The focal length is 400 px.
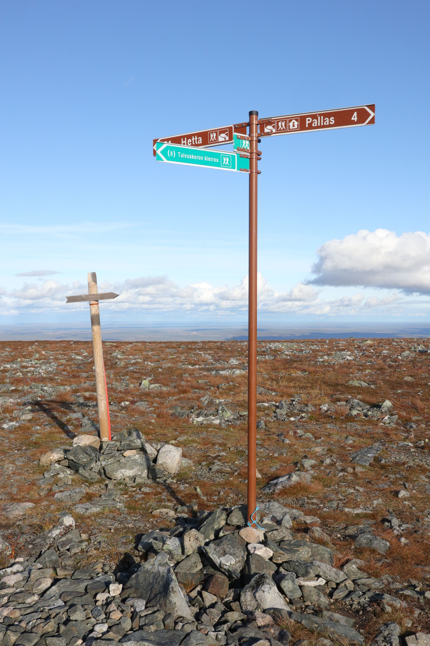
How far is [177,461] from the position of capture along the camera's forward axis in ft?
33.9

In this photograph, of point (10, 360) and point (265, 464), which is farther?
point (10, 360)

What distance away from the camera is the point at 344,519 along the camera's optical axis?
7.98 meters

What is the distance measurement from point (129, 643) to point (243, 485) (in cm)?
555

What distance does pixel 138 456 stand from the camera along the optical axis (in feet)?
33.1

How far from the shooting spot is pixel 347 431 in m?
14.4

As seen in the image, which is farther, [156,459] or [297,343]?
[297,343]

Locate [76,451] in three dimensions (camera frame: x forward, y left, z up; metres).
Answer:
(10.15, 3.50, -3.26)

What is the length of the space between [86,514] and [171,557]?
2734mm

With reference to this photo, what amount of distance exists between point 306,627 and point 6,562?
4580mm

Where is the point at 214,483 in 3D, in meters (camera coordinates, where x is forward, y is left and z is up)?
(9.71, 0.02, -3.90)

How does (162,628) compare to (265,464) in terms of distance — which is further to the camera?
(265,464)

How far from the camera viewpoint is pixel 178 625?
4.78 metres

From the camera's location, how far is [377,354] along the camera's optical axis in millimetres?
35219

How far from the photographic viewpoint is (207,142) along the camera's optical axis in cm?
640

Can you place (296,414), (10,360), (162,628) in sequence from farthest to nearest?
(10,360) → (296,414) → (162,628)

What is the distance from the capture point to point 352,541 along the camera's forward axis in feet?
23.5

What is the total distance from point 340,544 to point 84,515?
4872 mm

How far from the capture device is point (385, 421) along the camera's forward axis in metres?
15.3

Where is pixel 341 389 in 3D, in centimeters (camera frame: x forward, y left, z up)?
(2105, -668, -349)

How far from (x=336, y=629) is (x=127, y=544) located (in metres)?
3.51

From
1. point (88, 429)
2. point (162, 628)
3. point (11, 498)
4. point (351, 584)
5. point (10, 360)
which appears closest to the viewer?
point (162, 628)

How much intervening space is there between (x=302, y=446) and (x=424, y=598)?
713cm
